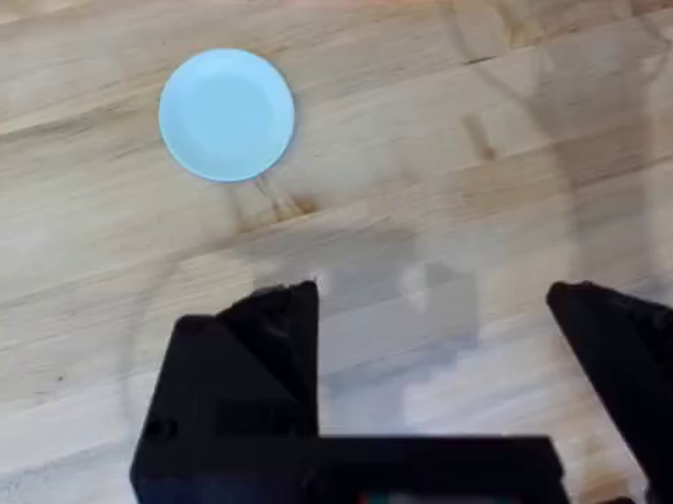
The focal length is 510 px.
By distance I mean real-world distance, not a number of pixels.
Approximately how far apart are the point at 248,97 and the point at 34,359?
286mm

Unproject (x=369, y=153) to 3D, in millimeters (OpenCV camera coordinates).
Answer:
(29, -87, 452)

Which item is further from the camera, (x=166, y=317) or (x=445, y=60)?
(x=445, y=60)

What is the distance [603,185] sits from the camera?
0.470 m

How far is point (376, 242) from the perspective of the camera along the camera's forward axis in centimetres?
44.9

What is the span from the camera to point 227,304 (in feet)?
1.431

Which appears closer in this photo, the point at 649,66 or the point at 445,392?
the point at 445,392

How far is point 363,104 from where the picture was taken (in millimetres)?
454

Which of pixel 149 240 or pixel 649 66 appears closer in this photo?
pixel 149 240

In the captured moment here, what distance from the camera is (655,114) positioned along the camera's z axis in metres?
0.477

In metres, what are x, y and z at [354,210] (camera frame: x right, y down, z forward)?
(0.015, -0.036, 0.449)

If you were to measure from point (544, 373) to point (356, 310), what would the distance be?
17.6 cm

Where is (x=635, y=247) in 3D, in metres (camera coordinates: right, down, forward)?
(0.269, -0.004, 0.470)

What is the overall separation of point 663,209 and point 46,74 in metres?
0.558

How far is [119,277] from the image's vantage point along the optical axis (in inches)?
16.85

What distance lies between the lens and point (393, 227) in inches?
17.75

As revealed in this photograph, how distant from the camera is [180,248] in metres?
0.434

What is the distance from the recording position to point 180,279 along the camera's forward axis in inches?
17.03

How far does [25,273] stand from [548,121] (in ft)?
1.559

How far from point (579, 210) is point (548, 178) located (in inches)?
1.58

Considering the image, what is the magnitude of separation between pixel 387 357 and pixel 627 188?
0.266 m
